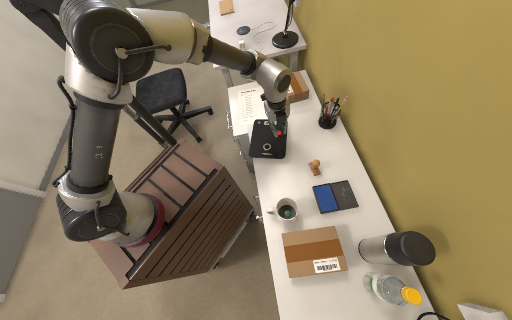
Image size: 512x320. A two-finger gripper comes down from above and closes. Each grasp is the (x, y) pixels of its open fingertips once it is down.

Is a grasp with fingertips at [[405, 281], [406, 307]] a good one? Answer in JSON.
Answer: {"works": true}

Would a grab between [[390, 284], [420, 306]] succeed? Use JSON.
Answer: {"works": true}

